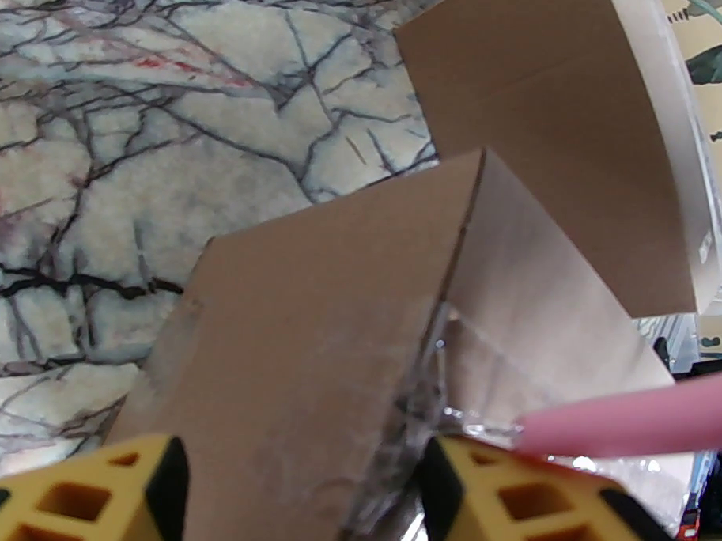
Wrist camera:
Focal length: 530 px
Compute the left/right, up/down and forward/back components of the move to the box @ (553, 62), in the hand frame.
A) right by 155 millimetres, then up by 28 millimetres, then forward by 206 millimetres B) left by 155 millimetres, then up by 28 millimetres, then forward by 206 millimetres C) right by 155 millimetres, then down by 28 millimetres, then forward by 206 millimetres D) left by 155 millimetres, then down by 28 millimetres, then forward by 206 millimetres
Answer: A
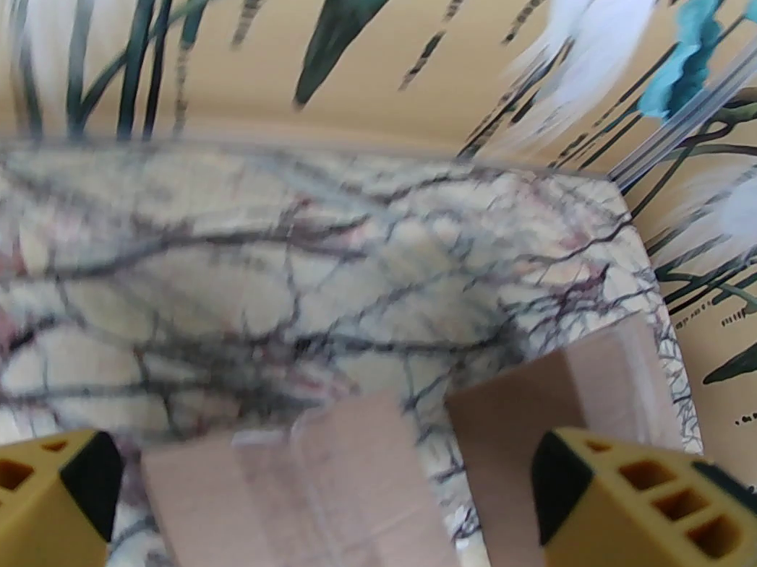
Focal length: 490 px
Compute the left/right, up/down and forward/back components of the move to the box @ (317, 514), in the hand frame.
A) right by 3 millimetres, then down by 116 millimetres, then forward by 47 millimetres B) right by 3 millimetres, then up by 116 millimetres, then forward by 47 millimetres
Answer: A
